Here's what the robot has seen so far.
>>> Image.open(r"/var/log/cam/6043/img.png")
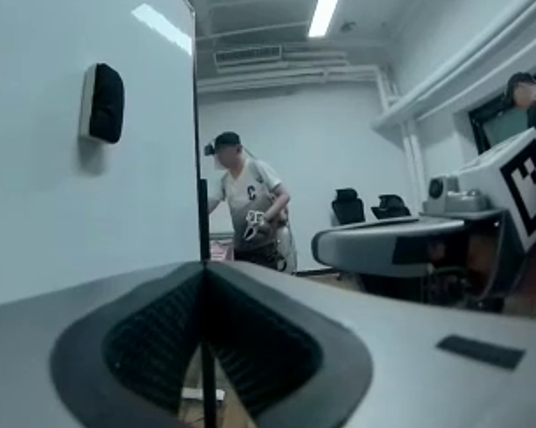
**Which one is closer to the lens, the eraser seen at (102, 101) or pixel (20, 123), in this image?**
pixel (20, 123)

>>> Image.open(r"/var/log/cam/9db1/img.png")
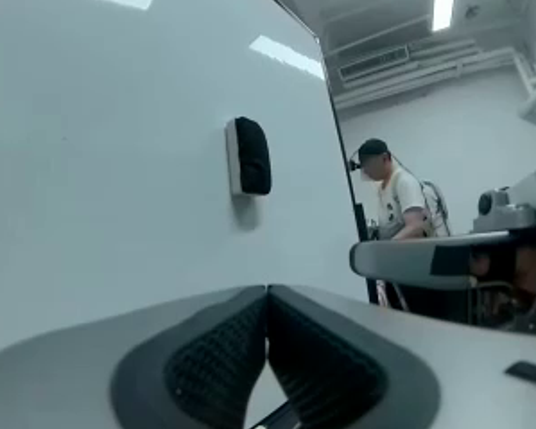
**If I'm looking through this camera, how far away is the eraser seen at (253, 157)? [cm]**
37 cm

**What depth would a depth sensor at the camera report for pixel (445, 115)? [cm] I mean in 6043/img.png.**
324 cm

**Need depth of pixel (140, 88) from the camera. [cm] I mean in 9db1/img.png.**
27 cm

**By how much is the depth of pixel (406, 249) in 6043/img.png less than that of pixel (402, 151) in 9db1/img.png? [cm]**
326 cm

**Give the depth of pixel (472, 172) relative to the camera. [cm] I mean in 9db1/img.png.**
303 cm

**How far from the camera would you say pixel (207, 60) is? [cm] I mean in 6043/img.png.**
350 cm

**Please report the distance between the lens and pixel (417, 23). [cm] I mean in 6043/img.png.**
308 cm

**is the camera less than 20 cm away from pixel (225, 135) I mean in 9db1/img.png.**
no

